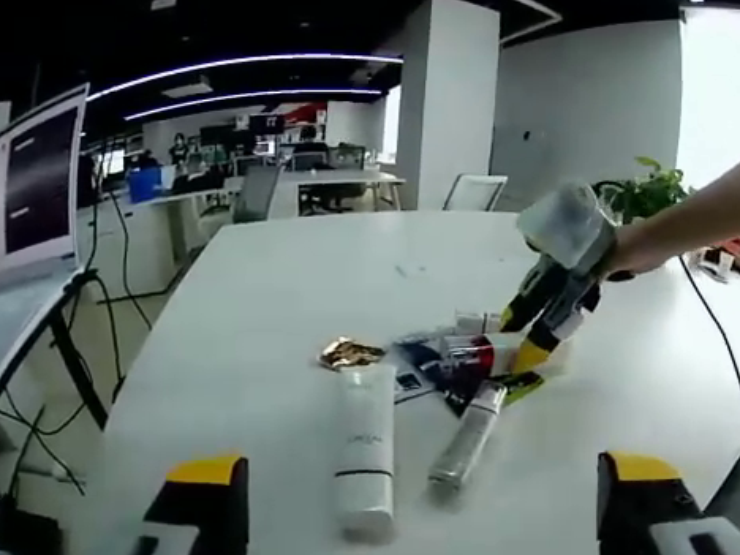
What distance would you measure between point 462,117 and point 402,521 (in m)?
3.173

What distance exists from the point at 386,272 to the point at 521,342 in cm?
34.8

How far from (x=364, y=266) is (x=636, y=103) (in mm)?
2846

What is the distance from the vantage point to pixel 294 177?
265.3cm

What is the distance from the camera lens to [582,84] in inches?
91.26

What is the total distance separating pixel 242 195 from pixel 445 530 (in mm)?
2265

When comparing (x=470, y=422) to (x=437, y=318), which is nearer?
(x=470, y=422)

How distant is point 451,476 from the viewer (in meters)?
0.197

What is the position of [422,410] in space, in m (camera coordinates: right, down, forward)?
(0.049, 0.127, 0.300)

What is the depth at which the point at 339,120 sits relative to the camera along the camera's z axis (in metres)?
5.913

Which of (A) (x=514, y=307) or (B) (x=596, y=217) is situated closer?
(B) (x=596, y=217)

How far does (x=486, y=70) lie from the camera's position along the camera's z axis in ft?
8.554

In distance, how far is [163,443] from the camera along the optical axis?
24.8cm

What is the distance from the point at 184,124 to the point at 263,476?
664.7 cm

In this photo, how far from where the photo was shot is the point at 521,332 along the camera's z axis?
0.352 meters

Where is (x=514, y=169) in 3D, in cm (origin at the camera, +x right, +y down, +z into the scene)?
(161.1, -127.5, 344.3)

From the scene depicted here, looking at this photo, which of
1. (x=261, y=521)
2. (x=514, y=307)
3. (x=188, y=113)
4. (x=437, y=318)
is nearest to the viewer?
(x=261, y=521)

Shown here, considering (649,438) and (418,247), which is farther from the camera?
(418,247)

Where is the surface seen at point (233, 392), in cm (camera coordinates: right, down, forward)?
(-15.2, 11.9, 32.5)

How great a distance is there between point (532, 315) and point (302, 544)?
32.5 cm

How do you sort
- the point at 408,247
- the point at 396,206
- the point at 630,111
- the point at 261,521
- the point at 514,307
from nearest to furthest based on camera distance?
the point at 261,521, the point at 514,307, the point at 408,247, the point at 630,111, the point at 396,206

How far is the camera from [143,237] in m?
2.154

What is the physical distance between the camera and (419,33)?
8.364 feet
